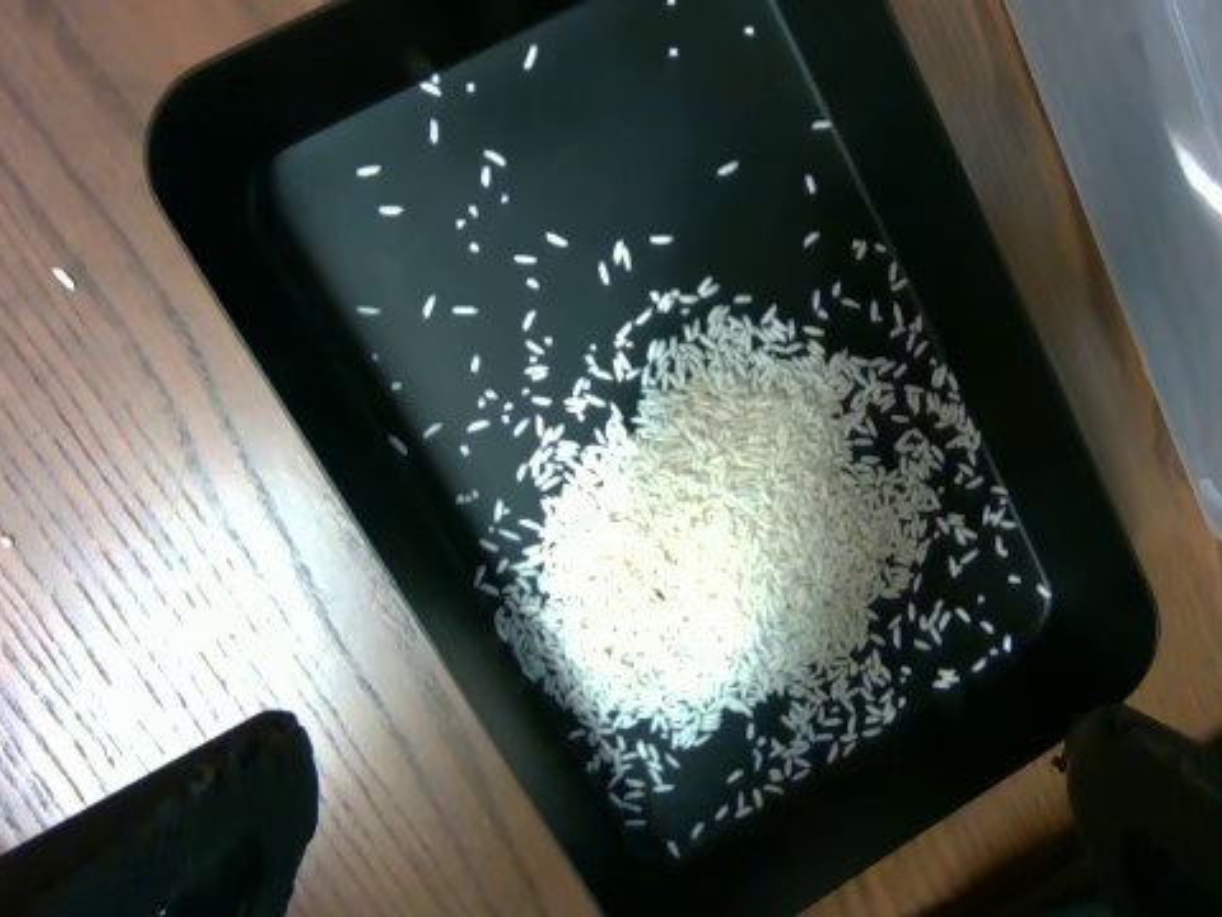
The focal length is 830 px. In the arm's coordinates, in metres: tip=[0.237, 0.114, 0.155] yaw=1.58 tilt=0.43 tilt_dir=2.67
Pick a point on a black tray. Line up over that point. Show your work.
Black tray: at (240, 164)
Where the gripper would land: (574, 529)
Offset right in the picture ≈ -0.088 m
Offset up in the picture ≈ 0.102 m
Picture right, in the arm's axes = (cos(yaw), sin(yaw)) = (cos(1.58), sin(1.58)) = (-0.009, 1.000)
Picture up, in the arm's axes = (-sin(yaw), cos(yaw)) = (-1.000, -0.009)
Move = offset right × picture right + offset up × picture up = -0.088 × (-0.009, 1.000) + 0.102 × (-1.000, -0.009) = (-0.101, -0.089) m
New position = tip + move = (0.237, 0.114) + (-0.101, -0.089) = (0.136, 0.025) m
Length of the move = √((-0.101)² + (-0.089)²) = 0.135 m
Lined up already (within 0.02 m)? 0.135 ≥ 0.02, so no
